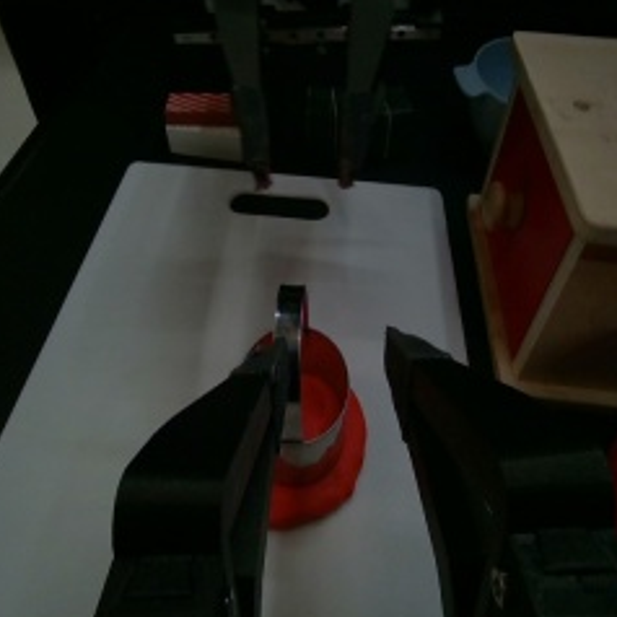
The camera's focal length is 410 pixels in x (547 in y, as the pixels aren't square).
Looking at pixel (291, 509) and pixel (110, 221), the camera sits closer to pixel (291, 509).
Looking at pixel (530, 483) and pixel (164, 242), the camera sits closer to pixel (530, 483).
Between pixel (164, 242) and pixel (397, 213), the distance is 19.0cm.
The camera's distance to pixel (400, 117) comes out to 37.6cm.
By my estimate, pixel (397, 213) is 34.1cm from the camera.
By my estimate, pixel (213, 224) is 33.0cm from the camera.
